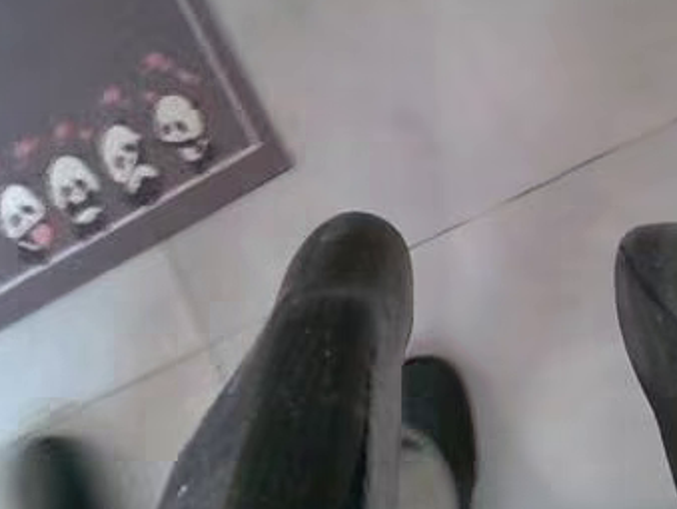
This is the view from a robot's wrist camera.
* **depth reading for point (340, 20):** 61.9 centimeters
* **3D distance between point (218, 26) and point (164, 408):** 30.5 centimeters
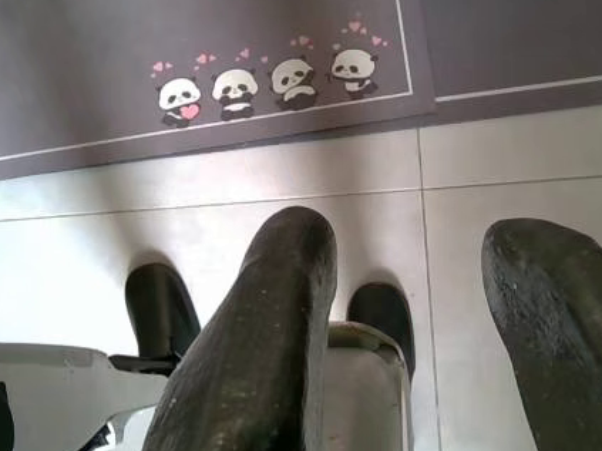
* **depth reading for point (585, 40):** 57.0 centimeters
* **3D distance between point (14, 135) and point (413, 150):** 46.7 centimeters
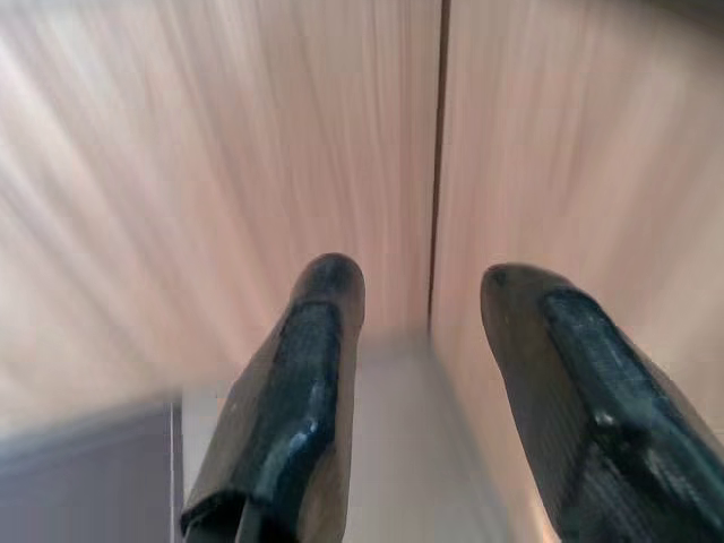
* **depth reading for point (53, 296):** 60.1 centimeters
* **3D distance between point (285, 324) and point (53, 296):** 66.4 centimeters
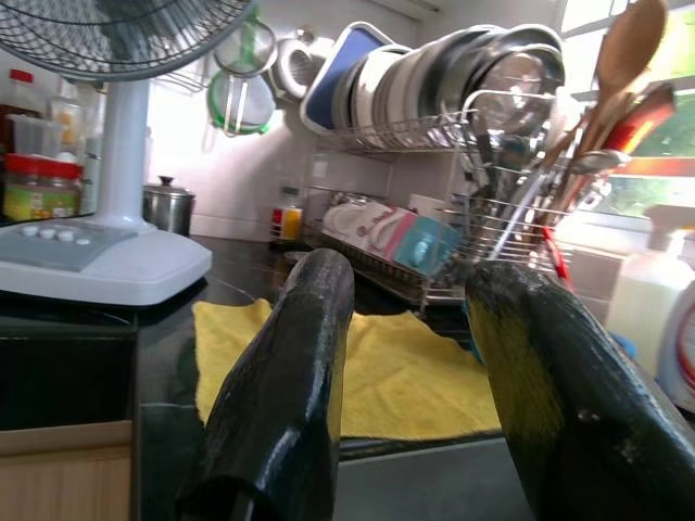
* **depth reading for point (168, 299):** 48.2 centimeters
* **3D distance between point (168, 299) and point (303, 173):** 57.3 centimeters
